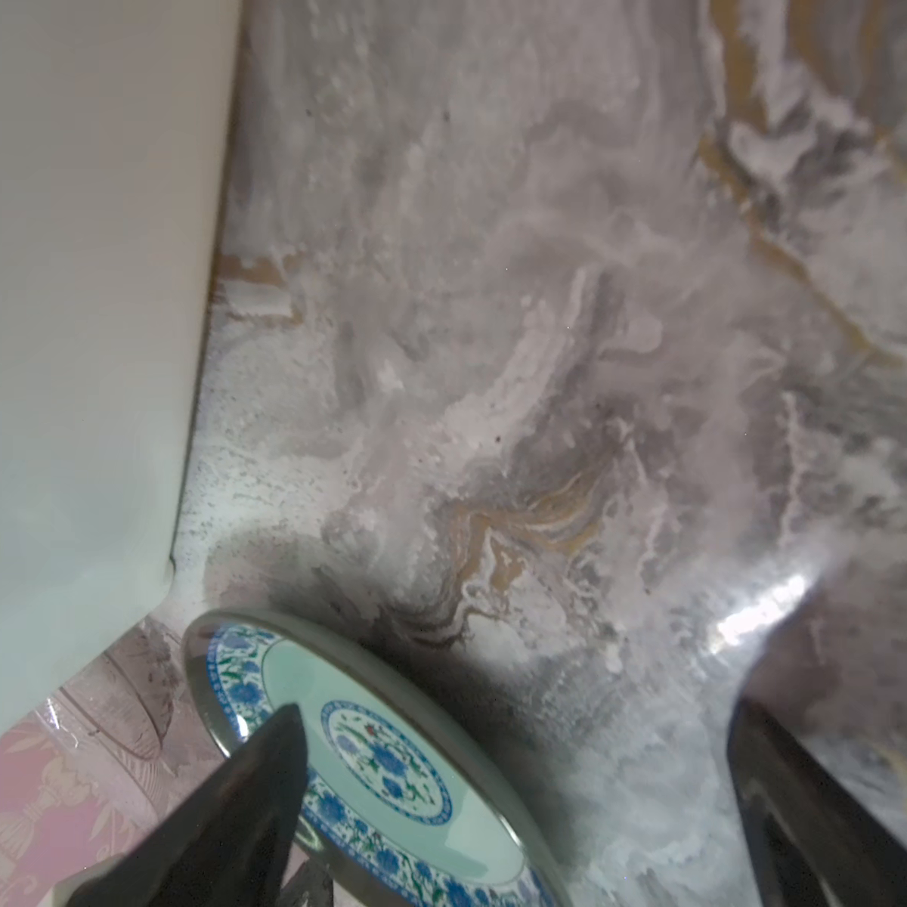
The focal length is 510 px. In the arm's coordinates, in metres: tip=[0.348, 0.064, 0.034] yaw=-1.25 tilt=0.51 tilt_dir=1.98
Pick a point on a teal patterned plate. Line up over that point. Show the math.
Teal patterned plate: pixel (416, 823)
Where the gripper would land: (556, 646)
Error right in the image ≈ -0.049 m
Error up in the image ≈ -0.112 m
Image right, in the arm's axes = (cos(yaw), sin(yaw)) = (cos(-1.25), sin(-1.25)) = (0.315, -0.949)
Image up, in the arm's axes = (-sin(yaw), cos(yaw)) = (0.949, 0.315)
Move = error right * image right + error up * image up = -0.049 * (0.315, -0.949) + (-0.112) * (0.949, 0.315) = (-0.122, 0.011) m
Target = tip + move = (0.348, 0.064) + (-0.122, 0.011) = (0.226, 0.075) m
Distance to move = sqrt((-0.122)^2 + 0.011^2) = 0.122 m
Lined up already (within 0.02 m)? 0.122 >= 0.02, so no
